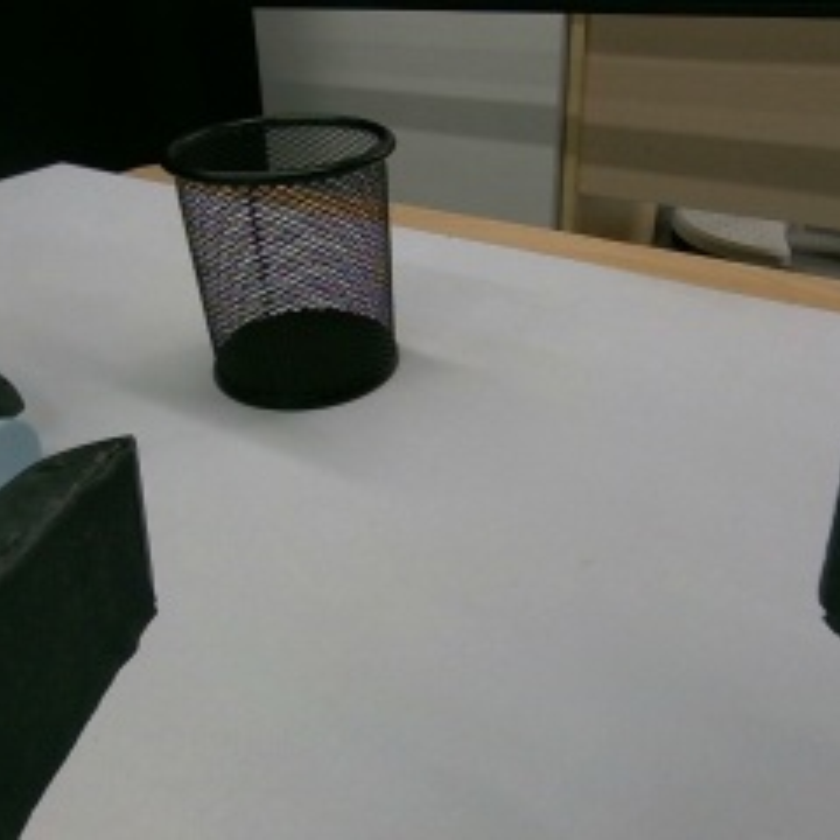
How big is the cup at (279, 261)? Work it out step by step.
Real size ≈ 12.5 cm
Opposite edges: (277, 116), (282, 407)
Apparent size = √((282 - 277)² + (407 - 116)²) = 291 px
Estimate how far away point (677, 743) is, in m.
0.183
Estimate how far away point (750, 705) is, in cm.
19.1
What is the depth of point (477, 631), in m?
0.215
